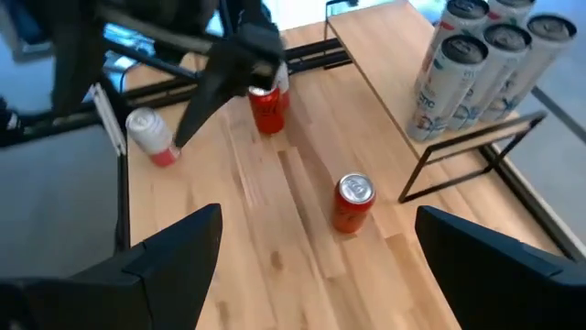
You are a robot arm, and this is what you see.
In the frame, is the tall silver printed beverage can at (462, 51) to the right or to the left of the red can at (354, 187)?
right
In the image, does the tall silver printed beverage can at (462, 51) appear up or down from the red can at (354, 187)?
up
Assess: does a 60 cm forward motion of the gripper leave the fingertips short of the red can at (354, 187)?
no
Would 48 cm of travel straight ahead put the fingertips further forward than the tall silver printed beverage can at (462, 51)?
yes
